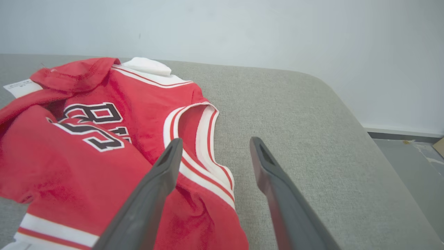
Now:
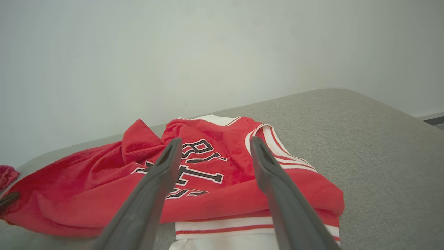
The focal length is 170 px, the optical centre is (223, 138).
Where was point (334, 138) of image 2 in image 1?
[276, 148]
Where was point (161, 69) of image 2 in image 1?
out of view
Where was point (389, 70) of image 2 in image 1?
[374, 74]
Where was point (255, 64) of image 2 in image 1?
[235, 12]
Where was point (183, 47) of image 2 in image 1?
out of view
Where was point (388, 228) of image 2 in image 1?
out of view
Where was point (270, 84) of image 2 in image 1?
[247, 46]
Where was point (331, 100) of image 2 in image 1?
[299, 92]
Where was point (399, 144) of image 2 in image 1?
[342, 179]
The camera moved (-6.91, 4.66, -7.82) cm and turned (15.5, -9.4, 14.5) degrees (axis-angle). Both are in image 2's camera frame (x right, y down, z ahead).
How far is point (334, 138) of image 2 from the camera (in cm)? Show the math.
Same point in image 1: (276, 148)
Lens distortion: small
Without the rotation = (276, 148) rotated by (-15.5, 9.4, -14.5) degrees = (319, 179)
Disparity in y = 179 - 138 = 41 px
Pixels from centre = 179 - 138 = 41 px
Depth = (focal length * move down - pixels from centre * move ahead) / disparity = (170 * 4.66 - 41 * (-7.82)) / 41 = (792.2 - (-320.62)) / 41 = 1112.82 / 41 = 27.1 cm
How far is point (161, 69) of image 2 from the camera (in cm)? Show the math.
Same point in image 1: out of view, so can't triangulate
Depth ≈ 59.5 cm
